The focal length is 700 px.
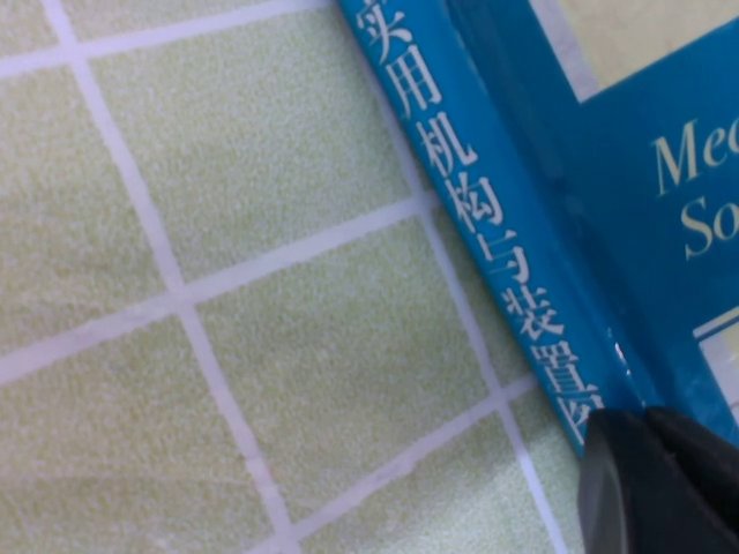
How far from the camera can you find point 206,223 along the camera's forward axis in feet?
0.386

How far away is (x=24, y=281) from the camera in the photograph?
0.104 metres

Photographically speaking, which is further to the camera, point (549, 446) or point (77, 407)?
point (549, 446)

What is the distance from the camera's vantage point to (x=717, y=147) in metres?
0.133

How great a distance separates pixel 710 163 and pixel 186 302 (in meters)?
0.100

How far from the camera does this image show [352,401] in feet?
0.409

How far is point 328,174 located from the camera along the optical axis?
130 millimetres

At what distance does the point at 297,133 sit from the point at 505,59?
0.040m

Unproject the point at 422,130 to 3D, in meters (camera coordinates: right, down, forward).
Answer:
(0.011, -0.030, 0.135)

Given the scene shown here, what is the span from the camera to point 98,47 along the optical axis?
11.5 cm

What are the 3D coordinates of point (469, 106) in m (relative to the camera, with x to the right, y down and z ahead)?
(0.019, -0.033, 0.127)

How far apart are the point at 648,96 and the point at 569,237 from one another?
0.031 metres

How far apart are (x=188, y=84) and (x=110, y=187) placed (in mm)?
23

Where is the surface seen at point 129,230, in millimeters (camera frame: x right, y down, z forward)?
(-38, -9, 112)

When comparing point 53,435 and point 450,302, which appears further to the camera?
point 450,302

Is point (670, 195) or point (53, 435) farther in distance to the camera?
point (670, 195)

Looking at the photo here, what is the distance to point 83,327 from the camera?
0.106 meters

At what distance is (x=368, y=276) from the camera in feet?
0.428

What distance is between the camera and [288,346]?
12.1 cm

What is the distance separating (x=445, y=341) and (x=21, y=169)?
0.260 ft

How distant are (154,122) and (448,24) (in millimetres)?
54
